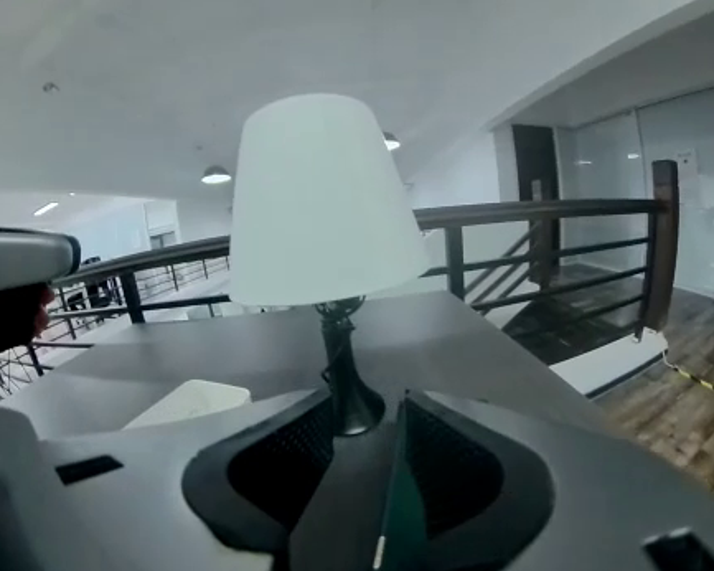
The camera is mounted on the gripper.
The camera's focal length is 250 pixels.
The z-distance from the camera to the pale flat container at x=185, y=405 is 0.302 metres.
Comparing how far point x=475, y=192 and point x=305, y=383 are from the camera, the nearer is point x=305, y=383.
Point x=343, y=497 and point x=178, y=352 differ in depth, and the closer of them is point x=343, y=497.
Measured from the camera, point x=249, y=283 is 0.190 metres away.
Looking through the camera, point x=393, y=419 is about 0.308 metres away.
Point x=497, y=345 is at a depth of 0.437 metres.
